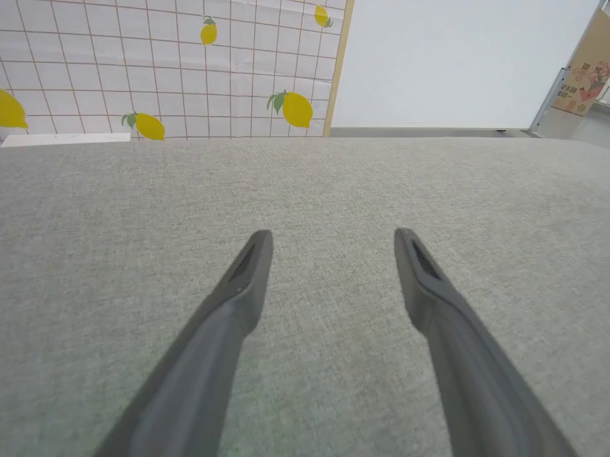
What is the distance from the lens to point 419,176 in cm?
24.0

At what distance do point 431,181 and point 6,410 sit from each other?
0.25 metres

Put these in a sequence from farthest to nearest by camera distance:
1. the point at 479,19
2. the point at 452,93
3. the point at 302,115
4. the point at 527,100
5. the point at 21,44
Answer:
the point at 527,100, the point at 452,93, the point at 479,19, the point at 302,115, the point at 21,44

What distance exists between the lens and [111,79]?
0.60m

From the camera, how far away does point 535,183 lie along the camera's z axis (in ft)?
0.85

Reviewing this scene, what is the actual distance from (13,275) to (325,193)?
0.507ft

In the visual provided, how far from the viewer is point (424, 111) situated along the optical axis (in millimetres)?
1091

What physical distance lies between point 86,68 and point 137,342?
2.197ft

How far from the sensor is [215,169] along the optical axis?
0.21 metres

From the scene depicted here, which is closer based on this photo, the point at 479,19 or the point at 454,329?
the point at 454,329

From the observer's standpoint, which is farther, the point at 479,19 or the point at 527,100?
the point at 527,100

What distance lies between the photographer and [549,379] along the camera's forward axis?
11.7 cm

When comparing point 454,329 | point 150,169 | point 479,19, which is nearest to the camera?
point 454,329

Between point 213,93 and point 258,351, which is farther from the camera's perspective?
point 213,93

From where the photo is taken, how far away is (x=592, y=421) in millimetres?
106

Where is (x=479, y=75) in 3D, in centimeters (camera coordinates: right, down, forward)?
(63.4, -55.7, 106.7)

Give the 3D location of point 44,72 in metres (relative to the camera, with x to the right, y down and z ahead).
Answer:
(-0.470, -0.283, 0.553)

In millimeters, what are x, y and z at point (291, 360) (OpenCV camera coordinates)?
(-5, 47, 111)

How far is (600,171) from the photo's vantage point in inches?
12.67

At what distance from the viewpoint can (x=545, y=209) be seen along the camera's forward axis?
22.2cm

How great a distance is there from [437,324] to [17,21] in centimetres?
75.2

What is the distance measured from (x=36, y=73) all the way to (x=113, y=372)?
69.8cm

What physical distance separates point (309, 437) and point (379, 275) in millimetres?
75
